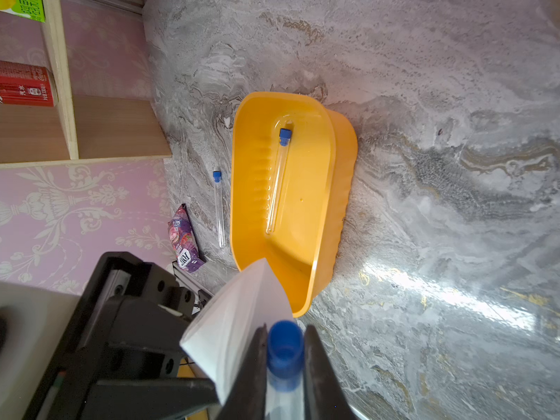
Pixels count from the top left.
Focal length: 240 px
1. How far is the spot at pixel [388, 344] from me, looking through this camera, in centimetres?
Close to 27.7 centimetres.
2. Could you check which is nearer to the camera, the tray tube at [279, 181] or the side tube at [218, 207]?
The closer one is the tray tube.
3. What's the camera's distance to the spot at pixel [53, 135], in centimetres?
Approximately 51.4 centimetres.
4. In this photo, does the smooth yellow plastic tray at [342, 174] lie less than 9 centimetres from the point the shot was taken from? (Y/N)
N.
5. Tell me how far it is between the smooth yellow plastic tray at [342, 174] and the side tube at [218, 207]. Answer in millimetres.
That's roughly 348 millimetres.
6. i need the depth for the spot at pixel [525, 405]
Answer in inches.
About 7.7 inches from the camera.
